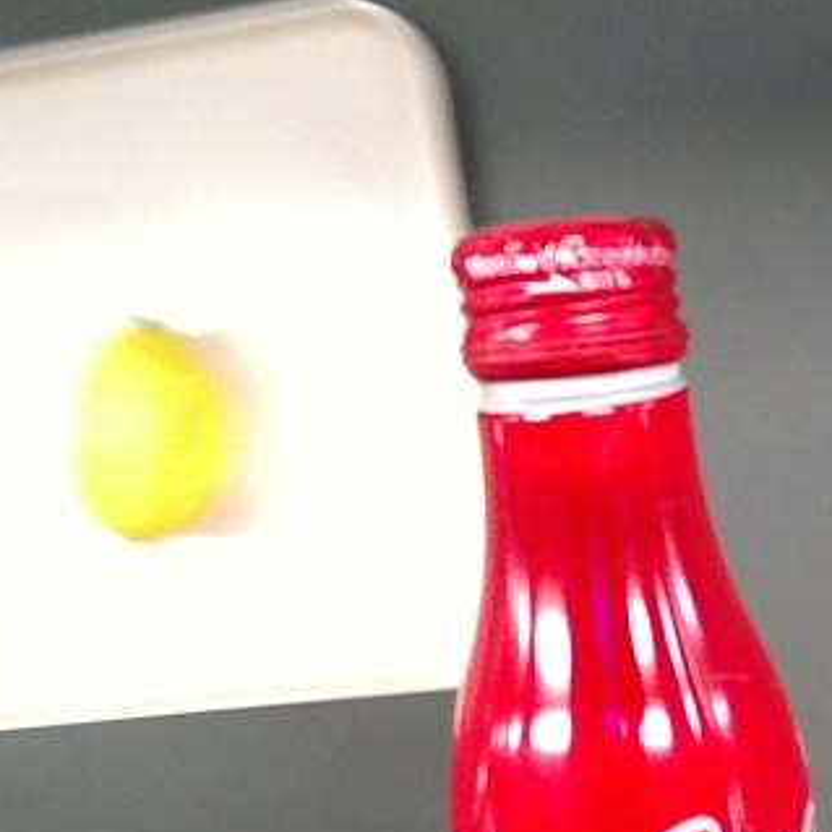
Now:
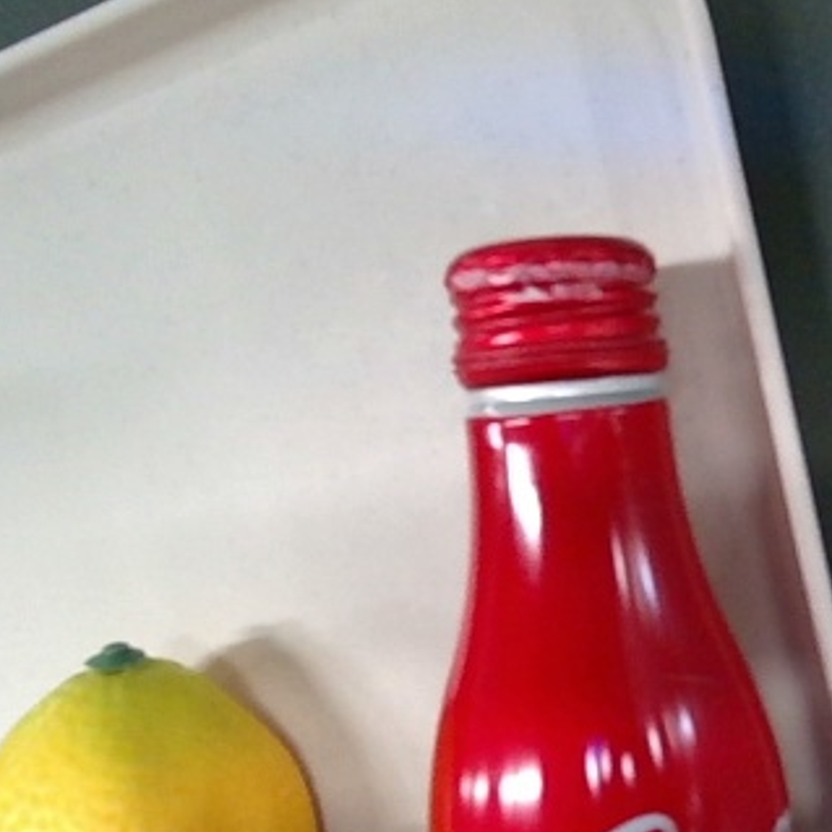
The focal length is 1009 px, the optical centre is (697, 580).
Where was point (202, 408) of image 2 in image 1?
[176, 218]
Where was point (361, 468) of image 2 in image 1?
[258, 254]
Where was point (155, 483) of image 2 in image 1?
[146, 254]
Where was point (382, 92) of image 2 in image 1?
[282, 85]
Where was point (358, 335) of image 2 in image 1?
[262, 193]
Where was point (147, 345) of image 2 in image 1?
[148, 185]
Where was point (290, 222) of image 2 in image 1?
[232, 137]
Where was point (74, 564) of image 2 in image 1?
[93, 292]
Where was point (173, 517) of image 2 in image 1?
[155, 271]
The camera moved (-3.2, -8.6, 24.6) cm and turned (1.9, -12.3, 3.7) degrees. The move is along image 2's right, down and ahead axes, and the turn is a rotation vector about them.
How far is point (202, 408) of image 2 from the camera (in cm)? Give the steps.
Same point in image 1: (176, 218)
Lens distortion: small
Corrected for the turn = (176, 218) rotated by (-1.9, 12.3, -3.7) degrees = (412, 308)
Shift in x = 412 - 202 = 210 px
Pixels from centre = 412 - 697 = -285 px
Depth = (focal length · move right - pixels from centre · move ahead) / shift = (1009 · (-3.2) - (-285) · 24.6) / 210 = (-3228.8 - (-7011)) / 210 = 3782.2 / 210 = 18.0 cm
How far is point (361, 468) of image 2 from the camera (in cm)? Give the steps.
Same point in image 1: (258, 254)
Lens distortion: small
Corrected for the turn = (258, 254) rotated by (-1.9, 12.3, -3.7) degrees = (483, 331)
Shift in y = 331 - 468 = -137 px
Pixels from centre = 331 - 580 = -249 px
Depth = (focal length · move down - pixels from centre · move ahead) / shift = (1009 · (-8.6) - (-249) · 24.6) / (-137) = (-8677.4 - (-6125.4)) / (-137) = -2552 / (-137) = 18.6 cm
